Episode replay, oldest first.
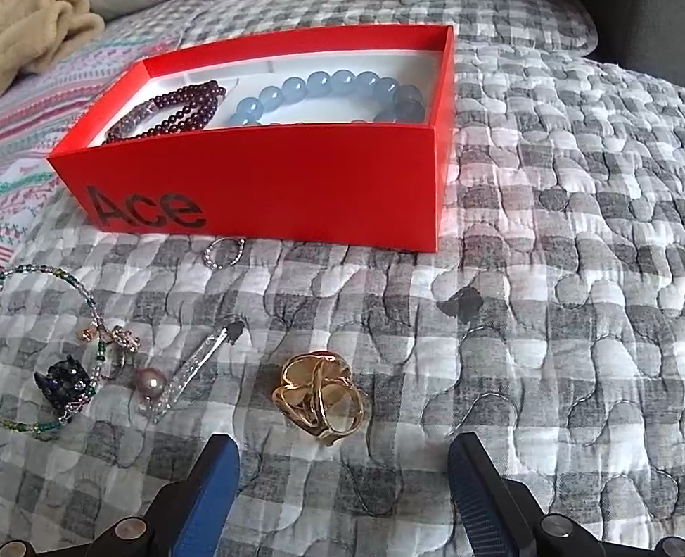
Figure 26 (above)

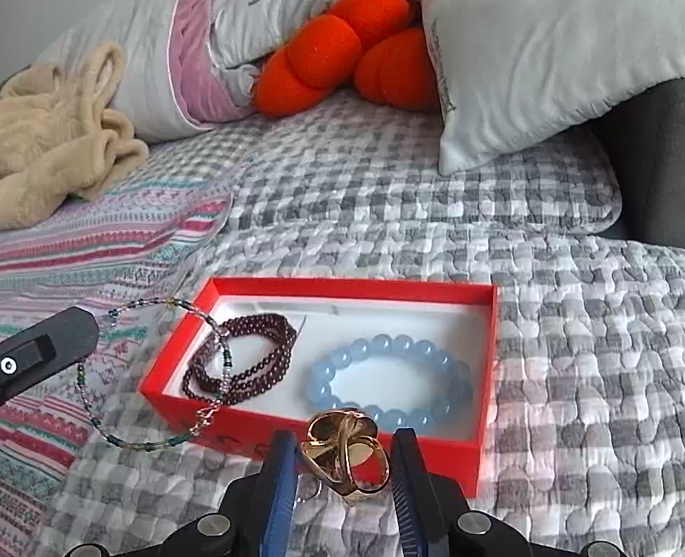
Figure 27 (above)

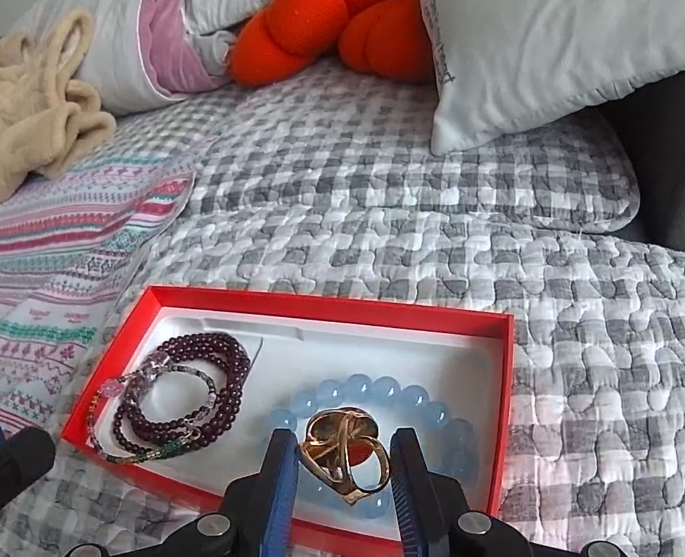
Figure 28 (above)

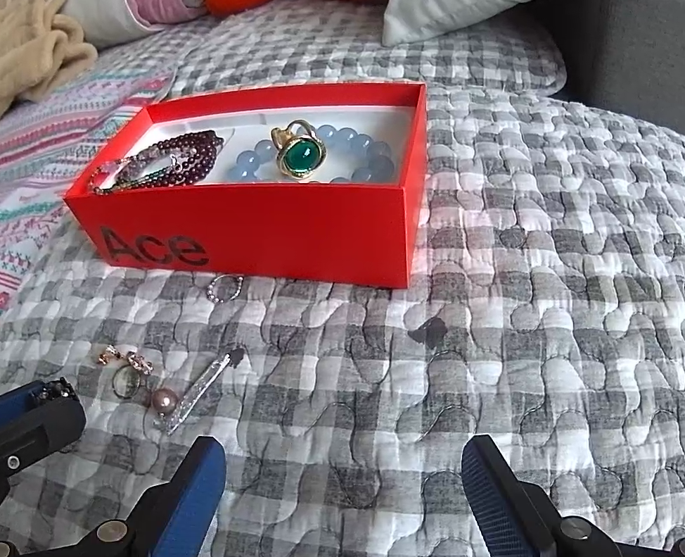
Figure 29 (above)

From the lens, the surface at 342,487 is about 14.1 cm away.
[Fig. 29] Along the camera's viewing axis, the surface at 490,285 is 18.9 cm out.
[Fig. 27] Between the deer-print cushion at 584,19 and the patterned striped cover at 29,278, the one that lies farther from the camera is the patterned striped cover.
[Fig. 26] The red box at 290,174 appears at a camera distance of 14.9 cm.
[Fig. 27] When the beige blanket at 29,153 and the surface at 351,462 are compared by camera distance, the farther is the beige blanket at 29,153.
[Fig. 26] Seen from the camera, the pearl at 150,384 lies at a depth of 14.5 cm.
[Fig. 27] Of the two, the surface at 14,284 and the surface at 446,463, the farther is the surface at 14,284.
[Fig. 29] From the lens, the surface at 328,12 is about 55.5 cm away.
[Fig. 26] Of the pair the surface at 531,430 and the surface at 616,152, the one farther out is the surface at 616,152.
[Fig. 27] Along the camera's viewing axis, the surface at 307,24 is 63.2 cm out.
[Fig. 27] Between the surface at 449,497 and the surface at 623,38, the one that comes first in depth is the surface at 449,497.
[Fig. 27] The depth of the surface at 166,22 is 74.7 cm.
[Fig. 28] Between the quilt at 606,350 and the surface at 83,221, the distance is 58.6 cm.
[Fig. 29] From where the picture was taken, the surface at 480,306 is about 18.2 cm away.
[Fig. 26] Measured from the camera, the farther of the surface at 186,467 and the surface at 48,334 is the surface at 48,334.
